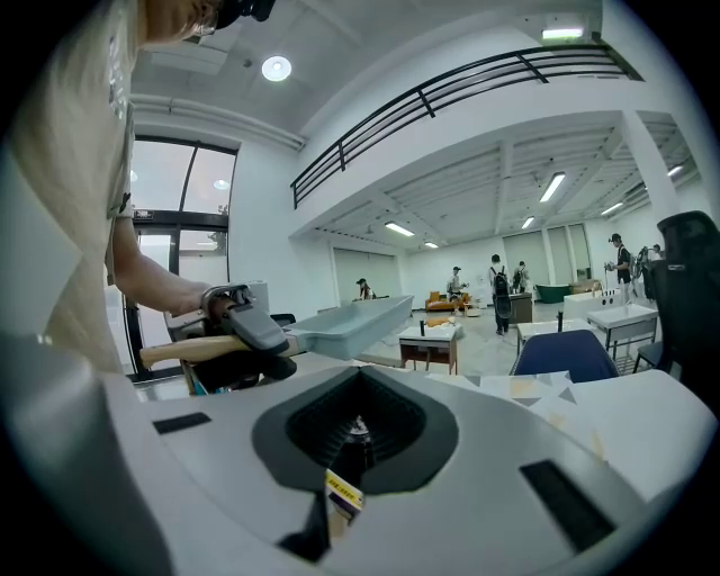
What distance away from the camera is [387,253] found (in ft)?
19.149

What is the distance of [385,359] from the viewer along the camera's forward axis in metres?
2.854

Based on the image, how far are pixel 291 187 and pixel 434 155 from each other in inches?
125.69

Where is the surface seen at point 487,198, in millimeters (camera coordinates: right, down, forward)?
(2594, -1722, 2747)

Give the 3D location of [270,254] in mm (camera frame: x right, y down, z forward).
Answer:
(-1721, -552, 3035)

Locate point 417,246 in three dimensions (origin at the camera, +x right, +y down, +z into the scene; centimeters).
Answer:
(215.6, -135.2, 602.3)

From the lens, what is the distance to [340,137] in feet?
7.880

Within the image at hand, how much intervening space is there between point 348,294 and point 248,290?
4.238 m

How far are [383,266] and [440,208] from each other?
110.68 inches

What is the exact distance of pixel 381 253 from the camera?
5650mm

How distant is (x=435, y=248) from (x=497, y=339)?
3.816 metres

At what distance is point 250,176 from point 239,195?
52.9 centimetres

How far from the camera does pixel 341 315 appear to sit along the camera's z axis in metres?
0.383

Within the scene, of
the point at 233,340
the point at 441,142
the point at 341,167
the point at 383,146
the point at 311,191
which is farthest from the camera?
the point at 311,191

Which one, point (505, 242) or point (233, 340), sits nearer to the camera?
point (233, 340)

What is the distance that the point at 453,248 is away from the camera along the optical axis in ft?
17.413

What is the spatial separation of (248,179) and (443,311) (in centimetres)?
669.6

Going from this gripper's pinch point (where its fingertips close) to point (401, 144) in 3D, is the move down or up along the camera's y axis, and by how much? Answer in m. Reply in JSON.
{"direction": "up", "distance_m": 1.683}

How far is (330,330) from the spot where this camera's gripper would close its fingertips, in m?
0.253

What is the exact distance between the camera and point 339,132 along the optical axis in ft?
8.473

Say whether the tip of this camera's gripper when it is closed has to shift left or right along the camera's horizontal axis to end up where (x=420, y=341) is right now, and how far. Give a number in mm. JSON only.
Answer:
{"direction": "right", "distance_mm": 649}

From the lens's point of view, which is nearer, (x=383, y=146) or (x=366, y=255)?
(x=383, y=146)

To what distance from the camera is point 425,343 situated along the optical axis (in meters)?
1.659

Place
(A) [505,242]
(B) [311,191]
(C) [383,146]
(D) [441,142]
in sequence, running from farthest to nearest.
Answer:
1. (A) [505,242]
2. (B) [311,191]
3. (C) [383,146]
4. (D) [441,142]

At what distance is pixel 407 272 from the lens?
618.4cm

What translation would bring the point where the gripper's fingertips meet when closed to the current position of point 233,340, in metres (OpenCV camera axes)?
(-0.127, 0.007, 0.044)

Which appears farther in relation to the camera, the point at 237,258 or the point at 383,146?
the point at 237,258
